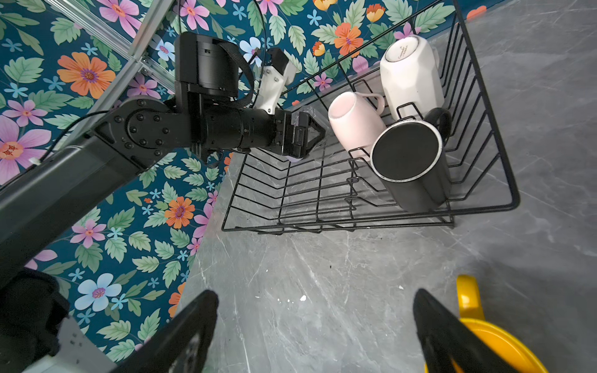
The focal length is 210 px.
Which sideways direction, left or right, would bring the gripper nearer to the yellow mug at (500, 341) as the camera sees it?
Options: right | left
right
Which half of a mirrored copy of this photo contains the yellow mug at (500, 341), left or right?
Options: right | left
left
